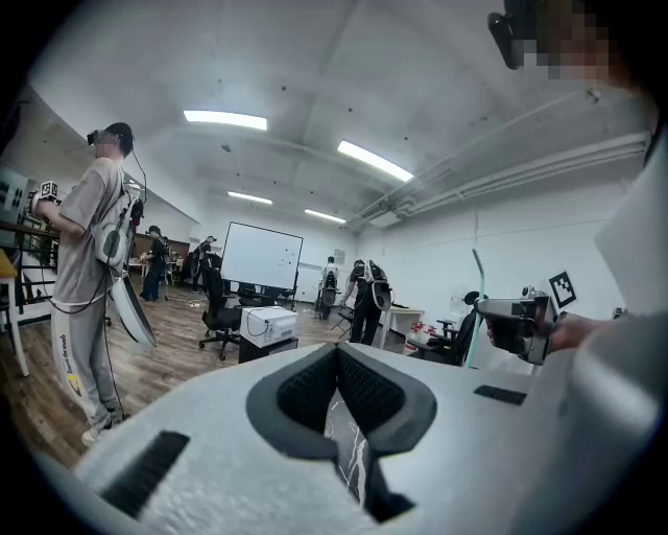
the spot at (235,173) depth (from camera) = 3571 mm.
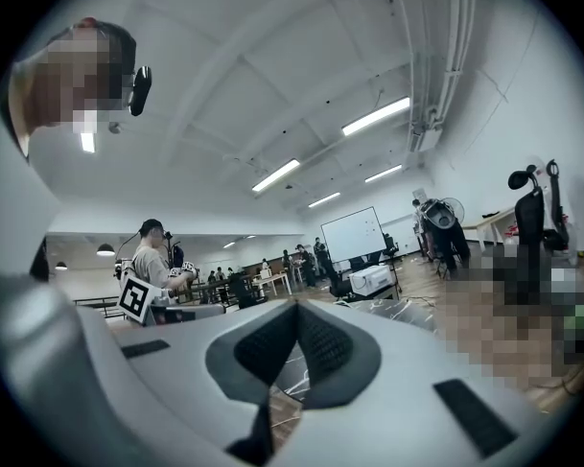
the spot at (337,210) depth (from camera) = 5636 mm.
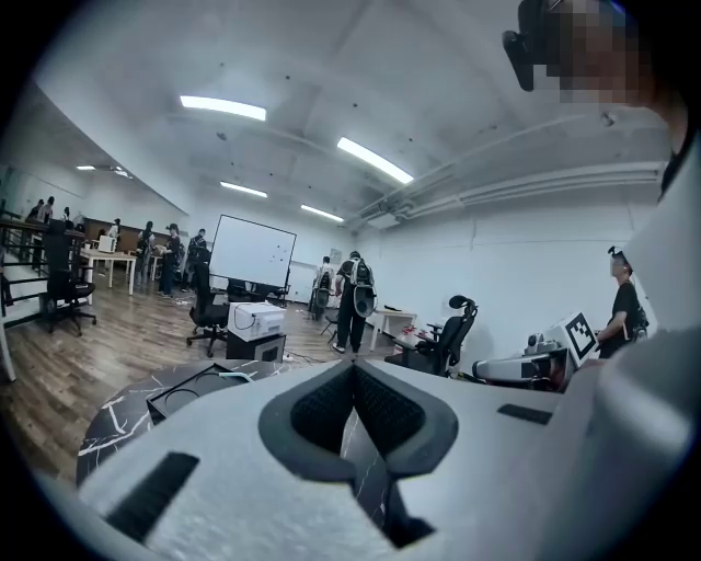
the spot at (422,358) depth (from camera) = 1397 mm.
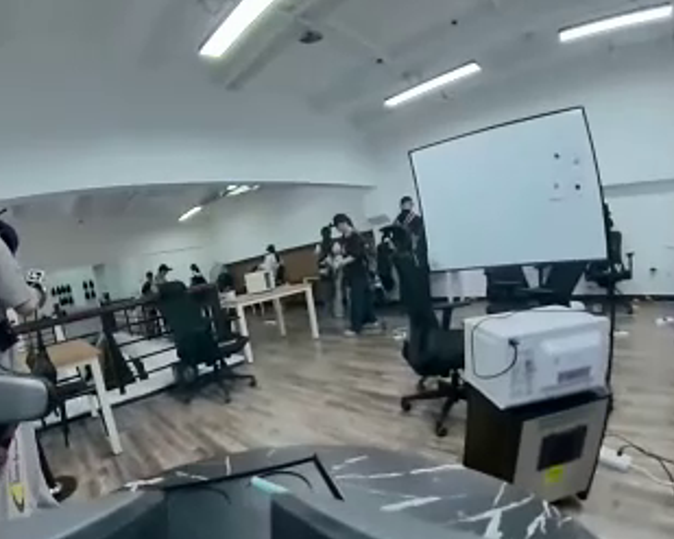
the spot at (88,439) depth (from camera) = 1827 mm.
